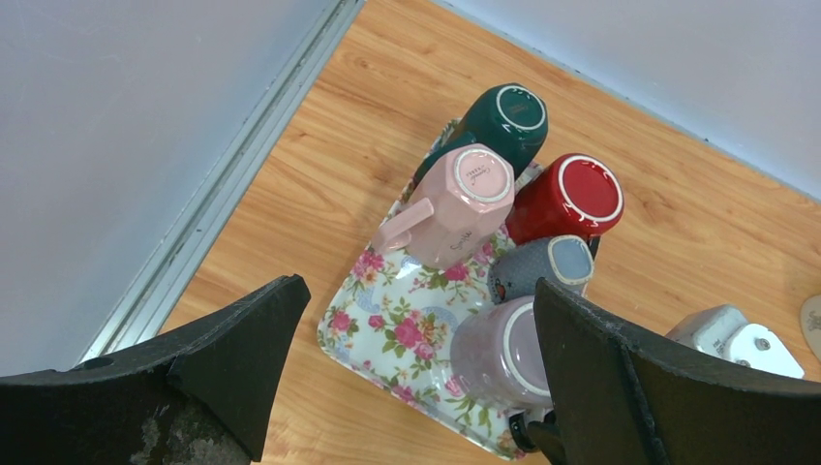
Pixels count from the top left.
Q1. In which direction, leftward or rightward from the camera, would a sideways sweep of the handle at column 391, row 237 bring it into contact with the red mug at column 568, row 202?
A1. rightward

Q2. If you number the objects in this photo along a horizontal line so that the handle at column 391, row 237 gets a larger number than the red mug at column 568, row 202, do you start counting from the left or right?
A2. right

